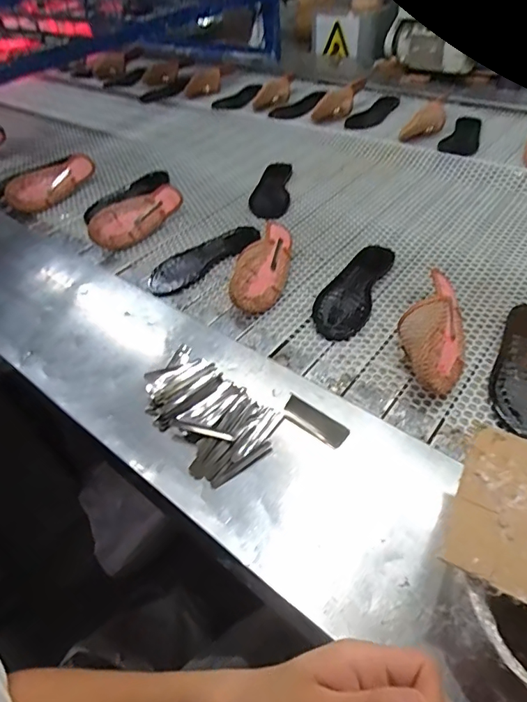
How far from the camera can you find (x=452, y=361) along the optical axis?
0.61 m

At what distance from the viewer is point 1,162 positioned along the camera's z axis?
1230 millimetres

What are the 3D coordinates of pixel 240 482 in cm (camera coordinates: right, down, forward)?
(-2.7, 15.4, 52.1)

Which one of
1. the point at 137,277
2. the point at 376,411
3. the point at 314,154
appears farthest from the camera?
the point at 314,154

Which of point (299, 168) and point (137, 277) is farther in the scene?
point (299, 168)

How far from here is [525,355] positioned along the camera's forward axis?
0.63 meters

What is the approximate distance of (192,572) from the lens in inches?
42.86

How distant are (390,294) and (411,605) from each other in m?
0.49

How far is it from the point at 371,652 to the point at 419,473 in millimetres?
282

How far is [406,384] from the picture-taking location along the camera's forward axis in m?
0.63

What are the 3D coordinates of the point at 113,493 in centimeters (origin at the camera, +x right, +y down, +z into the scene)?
(-38.8, 36.9, 114.7)

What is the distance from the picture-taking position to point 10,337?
33.08 inches

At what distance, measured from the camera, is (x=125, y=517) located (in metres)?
1.14

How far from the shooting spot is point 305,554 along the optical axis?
46.4cm

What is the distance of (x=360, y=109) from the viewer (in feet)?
4.17

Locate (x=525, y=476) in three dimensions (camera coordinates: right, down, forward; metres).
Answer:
(0.245, 0.118, 0.416)

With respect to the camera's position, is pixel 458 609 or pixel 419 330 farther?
pixel 419 330

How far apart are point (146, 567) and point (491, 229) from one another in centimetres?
108.4

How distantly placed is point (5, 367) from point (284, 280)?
560 millimetres

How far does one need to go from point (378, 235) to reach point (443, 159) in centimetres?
34.3

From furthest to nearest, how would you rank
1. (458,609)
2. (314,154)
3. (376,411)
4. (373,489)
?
(314,154) → (376,411) → (373,489) → (458,609)

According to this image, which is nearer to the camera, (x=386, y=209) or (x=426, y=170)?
(x=386, y=209)
